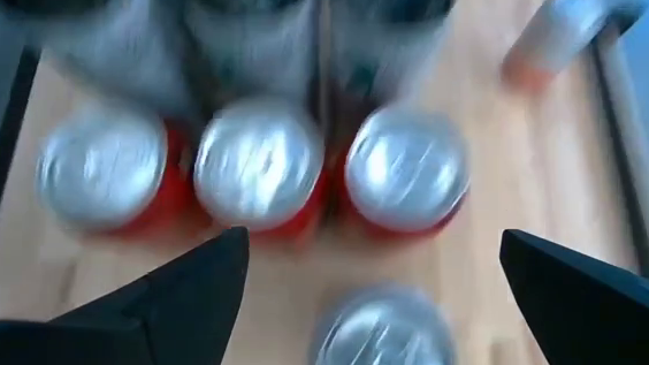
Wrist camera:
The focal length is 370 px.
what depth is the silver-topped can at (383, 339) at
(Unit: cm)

About 14.6 cm.

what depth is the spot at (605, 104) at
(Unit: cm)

About 46.5 cm.

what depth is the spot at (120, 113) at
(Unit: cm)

About 17.5 cm.

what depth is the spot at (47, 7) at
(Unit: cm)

About 15.0 cm.

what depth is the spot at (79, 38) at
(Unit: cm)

About 15.1 cm.

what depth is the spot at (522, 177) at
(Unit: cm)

About 43.9 cm.

